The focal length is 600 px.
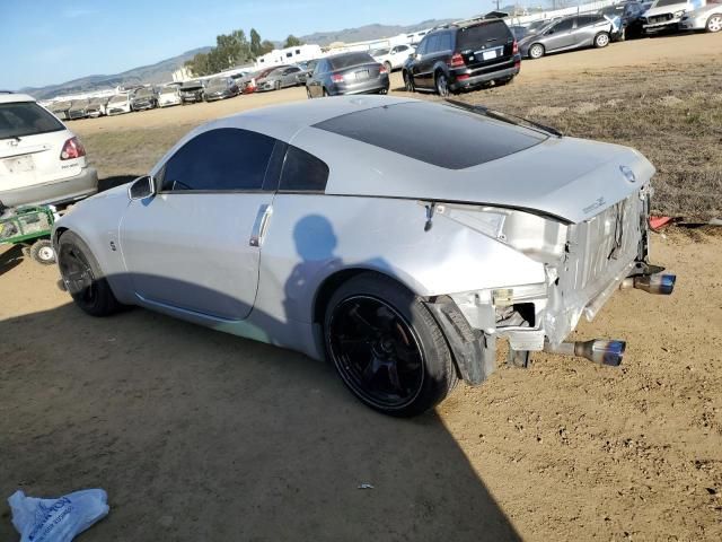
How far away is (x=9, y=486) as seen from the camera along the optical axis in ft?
9.89

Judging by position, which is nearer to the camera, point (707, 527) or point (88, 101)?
point (707, 527)

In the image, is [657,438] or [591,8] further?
[591,8]

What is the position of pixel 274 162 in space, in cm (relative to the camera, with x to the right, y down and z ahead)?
(-51, -64, 353)

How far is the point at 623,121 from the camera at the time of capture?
9.15 m

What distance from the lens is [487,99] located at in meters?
13.8

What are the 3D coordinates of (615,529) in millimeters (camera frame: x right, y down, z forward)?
(1002, 1016, 2357)

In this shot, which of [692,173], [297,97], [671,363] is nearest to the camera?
[671,363]

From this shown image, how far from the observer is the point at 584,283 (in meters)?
3.07

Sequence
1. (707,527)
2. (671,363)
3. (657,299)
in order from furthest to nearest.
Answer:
(657,299)
(671,363)
(707,527)

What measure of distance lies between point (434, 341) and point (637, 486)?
3.47 feet

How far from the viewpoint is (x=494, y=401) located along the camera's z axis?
128 inches

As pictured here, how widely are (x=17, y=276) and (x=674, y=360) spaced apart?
6.46m

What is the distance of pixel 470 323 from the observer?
282 centimetres

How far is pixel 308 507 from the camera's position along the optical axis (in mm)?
2650

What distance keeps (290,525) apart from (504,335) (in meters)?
1.30

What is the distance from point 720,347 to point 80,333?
455cm

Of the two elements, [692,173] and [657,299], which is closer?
[657,299]

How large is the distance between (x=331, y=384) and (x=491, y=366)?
1.10m

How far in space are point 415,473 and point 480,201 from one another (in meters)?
1.29

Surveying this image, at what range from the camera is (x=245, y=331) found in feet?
12.2

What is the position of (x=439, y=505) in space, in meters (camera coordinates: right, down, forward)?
(0.34, 1.01, 2.58)

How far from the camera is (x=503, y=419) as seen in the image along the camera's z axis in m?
3.10
